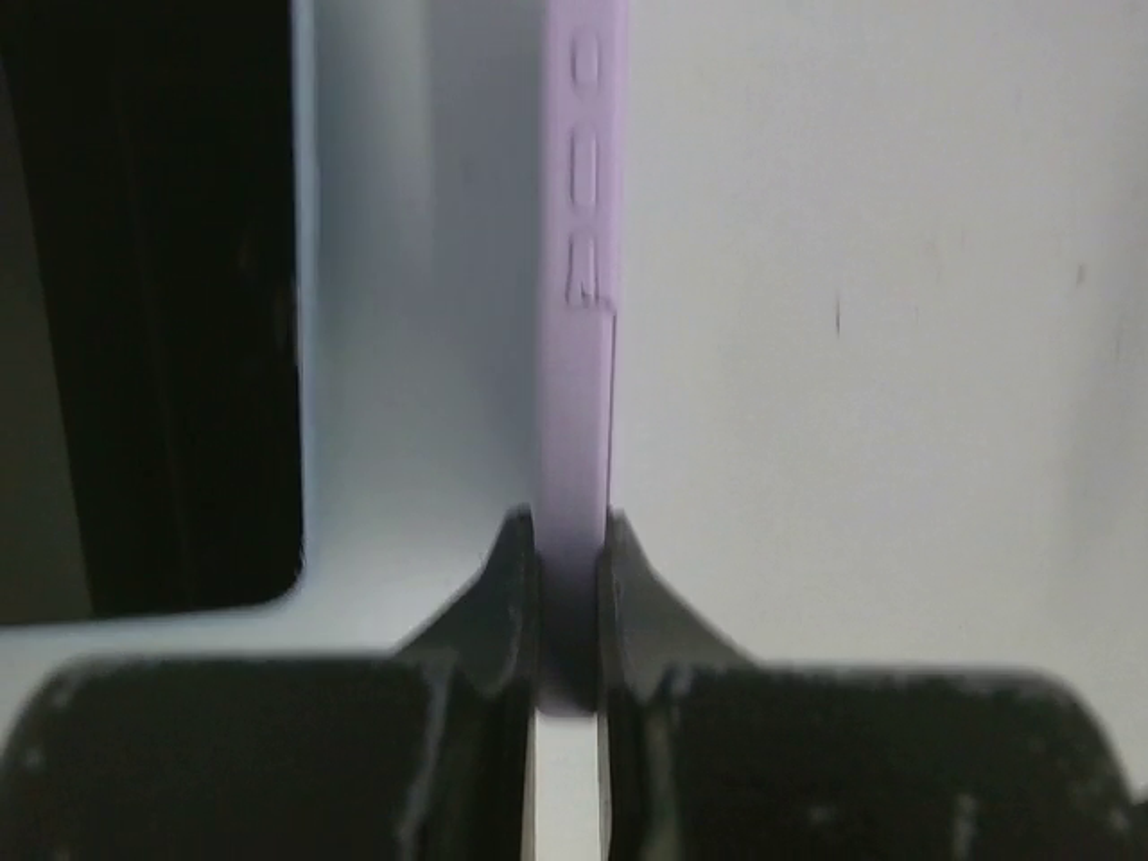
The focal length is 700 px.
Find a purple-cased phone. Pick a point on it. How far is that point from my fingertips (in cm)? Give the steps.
Where the fingertips would meet: pixel (571, 519), depth ≈ 14.9 cm
Purple-cased phone: pixel (583, 49), depth ≈ 9.9 cm
Ahead = object depth - fingertip depth = 9.9 - 14.9 = -5.0 cm
Right of the fingertips ≈ 0.2 cm
Down from the fingertips ≈ -7.3 cm
Distance = √(ahead² + right² + down²) = √((-5.0)² + 0.2² + (-7.3)²) = 8.9 cm
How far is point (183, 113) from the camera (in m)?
0.14
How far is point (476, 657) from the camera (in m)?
0.08
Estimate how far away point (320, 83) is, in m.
0.15
